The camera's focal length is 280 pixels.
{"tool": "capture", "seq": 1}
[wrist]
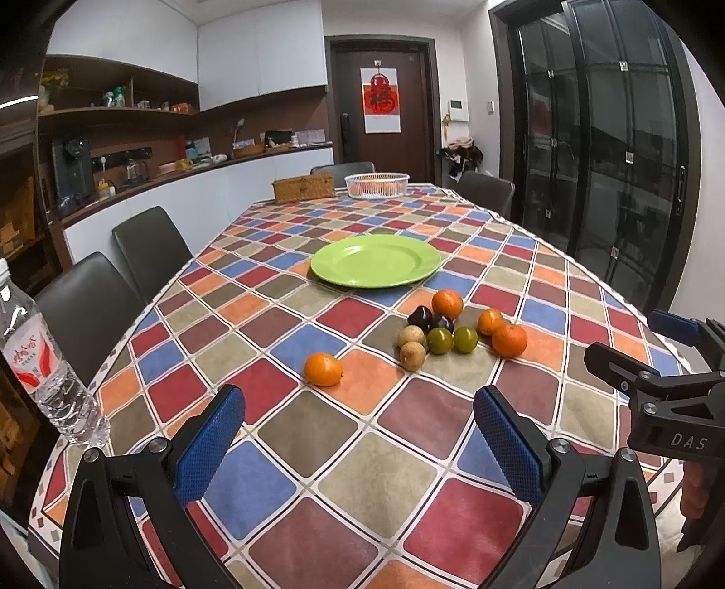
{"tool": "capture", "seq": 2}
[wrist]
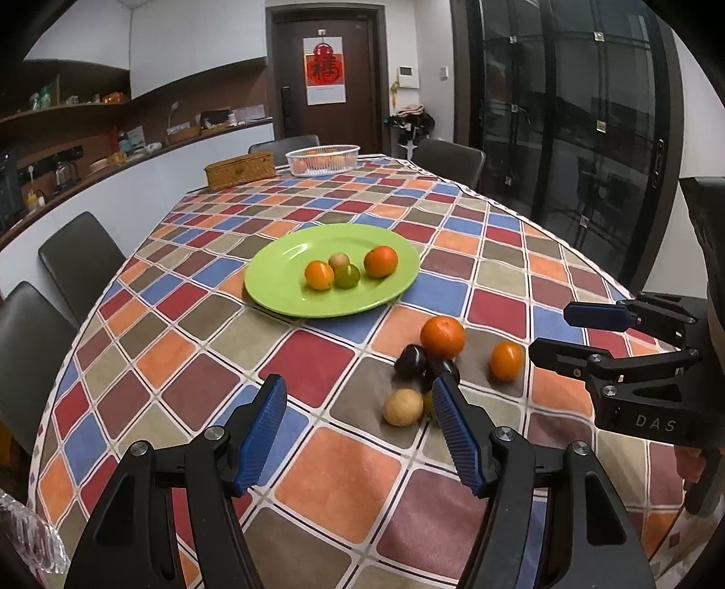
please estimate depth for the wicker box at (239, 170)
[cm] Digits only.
83.4

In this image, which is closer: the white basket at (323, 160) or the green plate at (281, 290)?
green plate

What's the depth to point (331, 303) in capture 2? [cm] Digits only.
29.0

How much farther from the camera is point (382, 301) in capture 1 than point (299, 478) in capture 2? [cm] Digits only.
22.1

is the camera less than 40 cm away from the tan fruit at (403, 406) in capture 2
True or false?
True

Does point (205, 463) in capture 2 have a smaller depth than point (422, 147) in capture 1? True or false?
True

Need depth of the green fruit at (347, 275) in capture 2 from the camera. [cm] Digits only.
31.2

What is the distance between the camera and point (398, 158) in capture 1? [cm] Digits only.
235.8

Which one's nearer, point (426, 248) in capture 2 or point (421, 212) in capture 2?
point (426, 248) in capture 2

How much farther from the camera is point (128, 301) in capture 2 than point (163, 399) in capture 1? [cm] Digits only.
9.6

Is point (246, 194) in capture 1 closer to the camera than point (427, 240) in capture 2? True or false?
False

